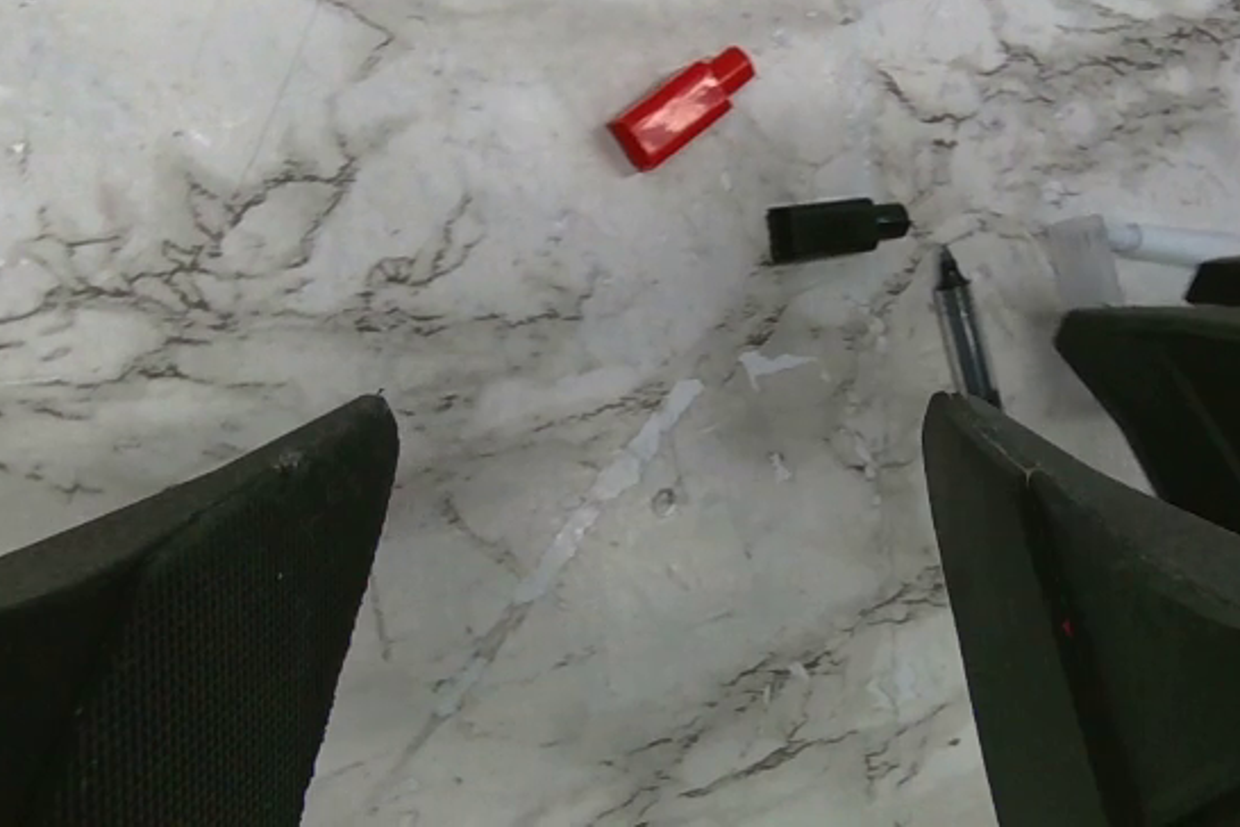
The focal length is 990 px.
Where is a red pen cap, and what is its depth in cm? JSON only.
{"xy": [686, 105], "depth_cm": 21.3}
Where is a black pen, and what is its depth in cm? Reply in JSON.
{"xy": [961, 314], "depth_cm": 25.3}
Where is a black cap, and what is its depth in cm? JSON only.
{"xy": [820, 230], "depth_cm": 22.7}
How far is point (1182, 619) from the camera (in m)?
0.072
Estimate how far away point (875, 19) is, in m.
0.245
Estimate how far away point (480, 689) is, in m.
0.209
